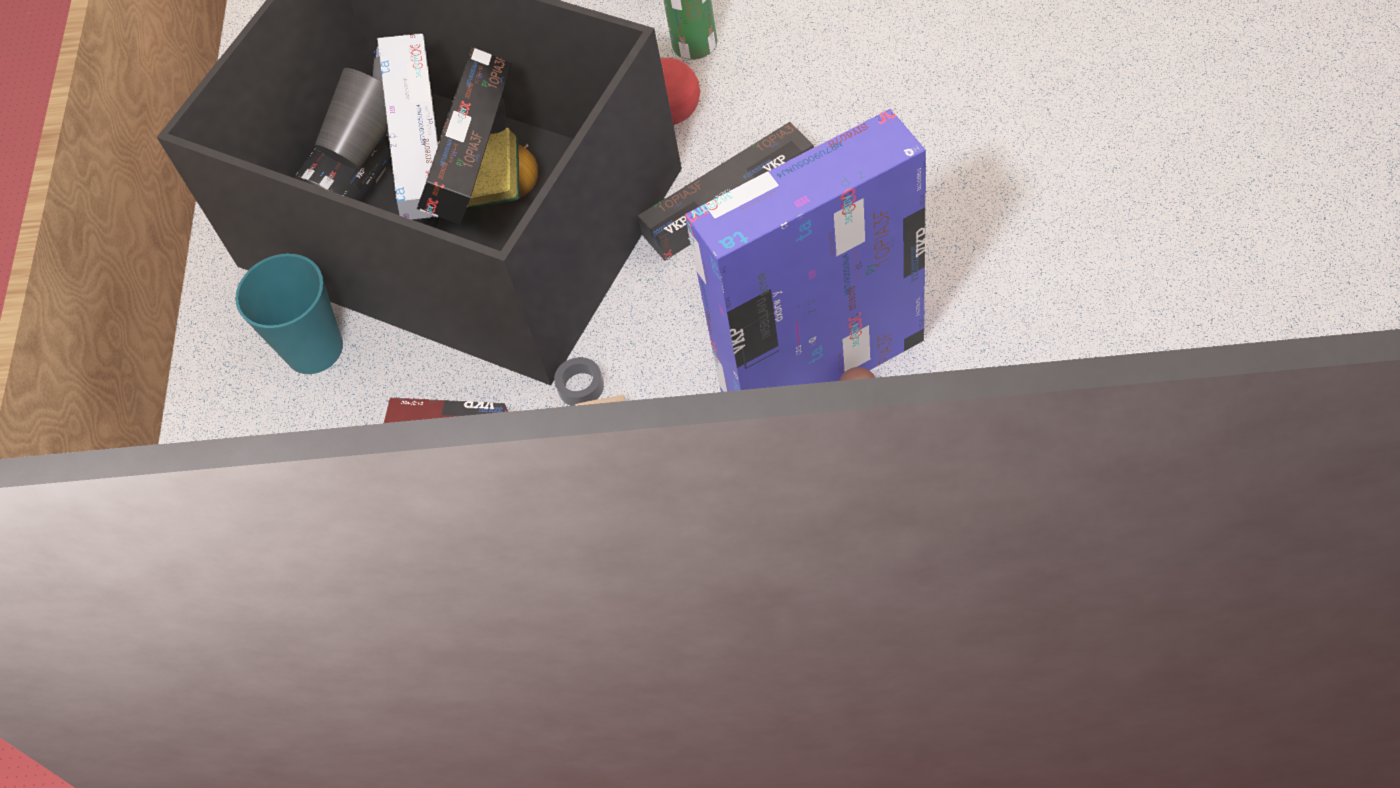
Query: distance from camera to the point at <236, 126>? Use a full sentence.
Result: The point at <236, 126> is at a depth of 1.67 m.
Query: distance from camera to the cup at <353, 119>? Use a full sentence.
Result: The cup at <353, 119> is at a depth of 1.67 m.
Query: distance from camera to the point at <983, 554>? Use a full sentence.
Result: The point at <983, 554> is at a depth of 1.09 m.
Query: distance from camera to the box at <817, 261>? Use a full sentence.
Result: The box at <817, 261> is at a depth of 1.40 m.
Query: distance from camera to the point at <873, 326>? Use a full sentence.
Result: The point at <873, 326> is at a depth of 1.54 m.
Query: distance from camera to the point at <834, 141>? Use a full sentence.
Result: The point at <834, 141> is at a depth of 1.37 m.
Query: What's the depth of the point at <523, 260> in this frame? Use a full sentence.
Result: The estimated depth of the point at <523, 260> from the camera is 1.48 m.
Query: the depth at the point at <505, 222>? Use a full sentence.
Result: Looking through the camera, the point at <505, 222> is about 1.75 m away.
